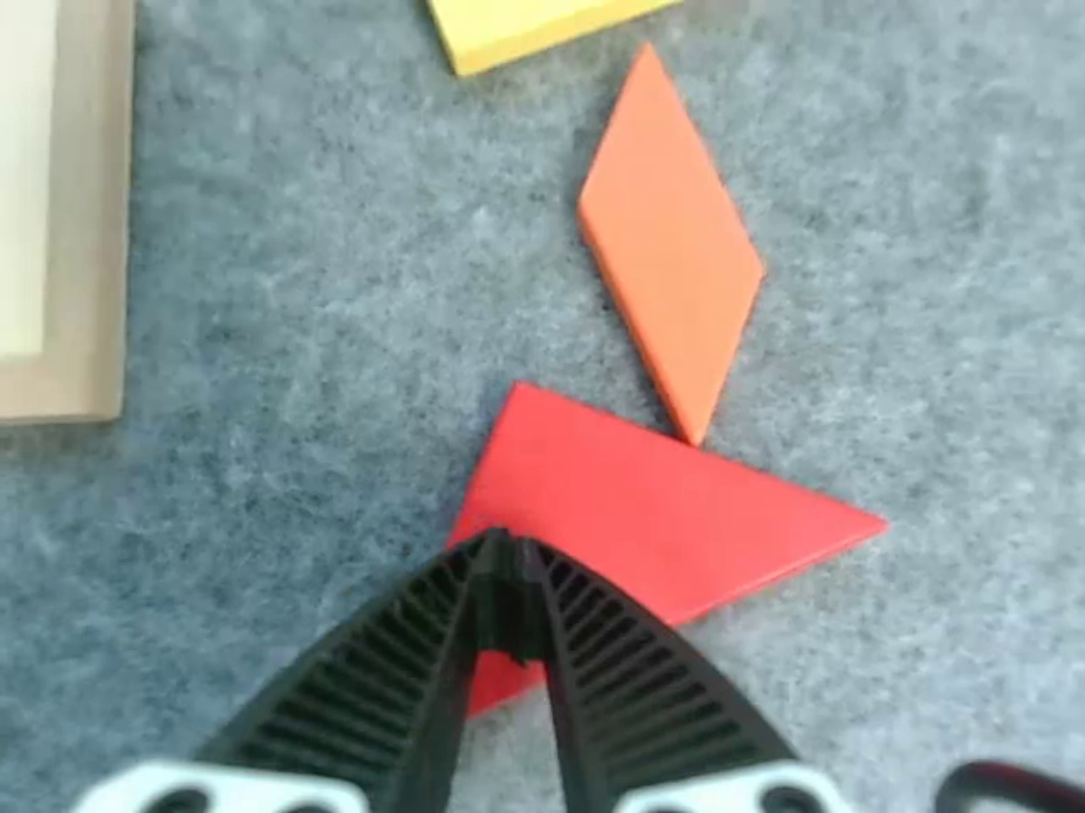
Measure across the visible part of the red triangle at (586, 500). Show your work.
Actual span: about 5.4 cm
Edges: (480, 460), (781, 575)
Apparent span = sqrt((781 - 480)^2 + (575 - 460)^2) = 322 px
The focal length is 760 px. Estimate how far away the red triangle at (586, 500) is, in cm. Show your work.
Distance from the camera = focal length * actual span / apparent span = 760 * 5.4 / 322 = 12.7 cm
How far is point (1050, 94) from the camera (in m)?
0.152
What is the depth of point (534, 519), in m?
0.130
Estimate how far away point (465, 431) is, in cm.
13.9
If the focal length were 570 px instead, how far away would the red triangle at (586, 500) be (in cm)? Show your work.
Distance from the camera = focal length * actual span / apparent span = 570 * 5.4 / 322 = 9.6 cm
